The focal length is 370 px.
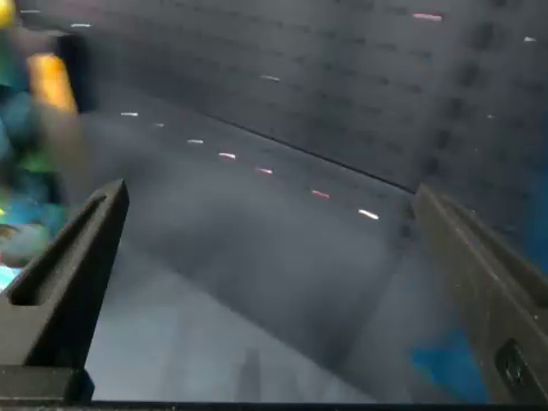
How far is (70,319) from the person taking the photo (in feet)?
0.248

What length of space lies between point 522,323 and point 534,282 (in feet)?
0.045

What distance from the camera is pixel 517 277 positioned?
0.284 feet

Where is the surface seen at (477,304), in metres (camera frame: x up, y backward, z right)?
(-0.023, -0.090, 0.047)

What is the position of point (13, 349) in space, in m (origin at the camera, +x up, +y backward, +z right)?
(-0.025, -0.061, -0.045)

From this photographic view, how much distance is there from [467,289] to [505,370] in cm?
1.9

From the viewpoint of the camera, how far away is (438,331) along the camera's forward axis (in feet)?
0.933

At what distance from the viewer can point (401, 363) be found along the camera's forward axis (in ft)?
0.879

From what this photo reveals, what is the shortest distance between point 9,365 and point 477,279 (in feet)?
0.317

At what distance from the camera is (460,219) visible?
104 millimetres

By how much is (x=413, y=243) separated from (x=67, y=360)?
11.82 inches

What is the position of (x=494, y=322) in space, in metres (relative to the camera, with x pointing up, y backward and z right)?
(-0.025, -0.084, 0.048)

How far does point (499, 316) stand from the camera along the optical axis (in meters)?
0.082

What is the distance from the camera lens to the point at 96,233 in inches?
3.60

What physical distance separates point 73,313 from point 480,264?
0.092 metres

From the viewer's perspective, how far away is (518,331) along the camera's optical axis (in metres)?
0.076

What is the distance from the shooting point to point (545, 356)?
0.070 metres
